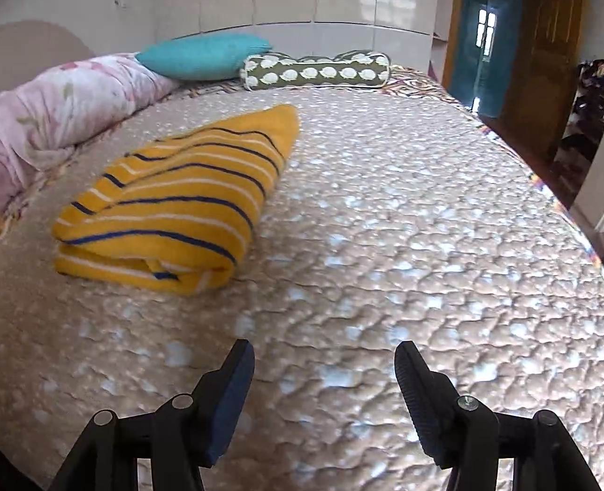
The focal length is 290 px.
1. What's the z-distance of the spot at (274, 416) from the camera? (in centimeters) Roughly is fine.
Approx. 14 centimeters.
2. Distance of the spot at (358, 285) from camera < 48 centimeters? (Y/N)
Y.
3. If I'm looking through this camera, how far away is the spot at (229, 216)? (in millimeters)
Approx. 206 millimeters.
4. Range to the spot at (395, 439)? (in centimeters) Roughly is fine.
Approx. 13 centimeters.
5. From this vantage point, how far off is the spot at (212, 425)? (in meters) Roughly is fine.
Approx. 0.07 meters.
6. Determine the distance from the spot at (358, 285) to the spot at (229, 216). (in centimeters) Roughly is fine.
Approx. 11 centimeters.
